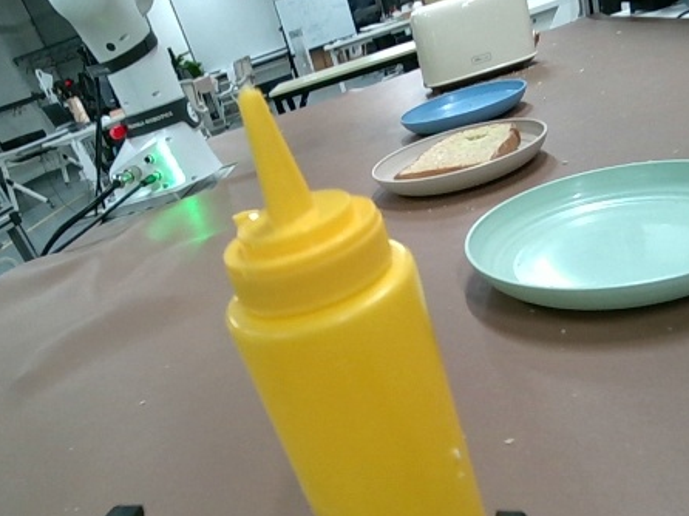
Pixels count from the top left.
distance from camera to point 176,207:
39 in
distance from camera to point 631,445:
9 in
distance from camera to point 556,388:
11 in
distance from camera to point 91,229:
40 in
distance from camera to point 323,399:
5 in
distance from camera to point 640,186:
18 in
